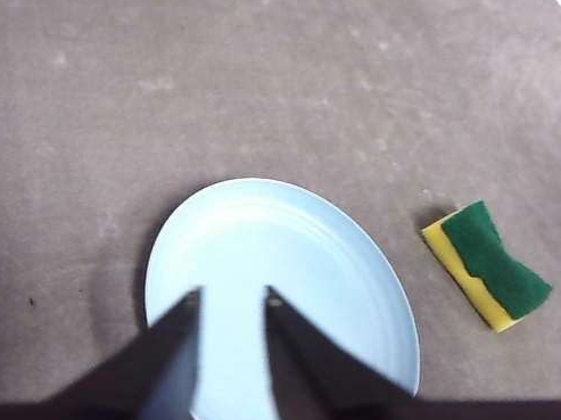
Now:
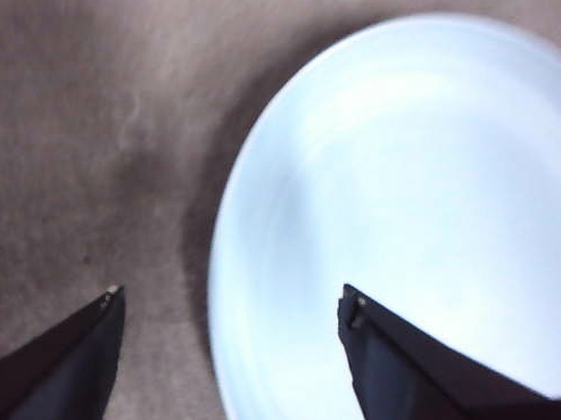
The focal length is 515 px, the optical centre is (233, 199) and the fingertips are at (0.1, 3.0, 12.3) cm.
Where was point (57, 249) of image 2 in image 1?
[66, 283]
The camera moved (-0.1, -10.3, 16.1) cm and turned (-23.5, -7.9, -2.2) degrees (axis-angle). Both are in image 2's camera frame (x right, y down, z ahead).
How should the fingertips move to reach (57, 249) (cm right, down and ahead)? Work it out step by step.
Match in image 1: (66, 283)
Lens distortion: small
With the camera's turn undone = (66, 283) rotated by (23.5, 7.9, 2.2) degrees = (141, 64)
Disparity in y = 64 - 249 = -185 px
Pixels from centre = 64 - 199 = -135 px
Depth = (focal length * move down - pixels from centre * move ahead) / disparity = (515 * (-10.3) - (-135) * 16.1) / (-185) = (-5304.5 - (-2173.5)) / (-185) = -3131 / (-185) = 16.9 cm
Right of the camera = (x - centre x) * depth / focal length = (57 - 233) * 16.9 / 515 = -5.8 cm
Down from the camera = (y - centre y) * depth / focal length = (249 - 199) * 16.9 / 515 = 1.6 cm
From the fingertips = (right, down, depth) - fingertips = (-5.8, 1.6, 16.9) - (0.1, 3.0, 12.3) = (-5.9, -1.4, 4.6) cm
Between the fingers? no
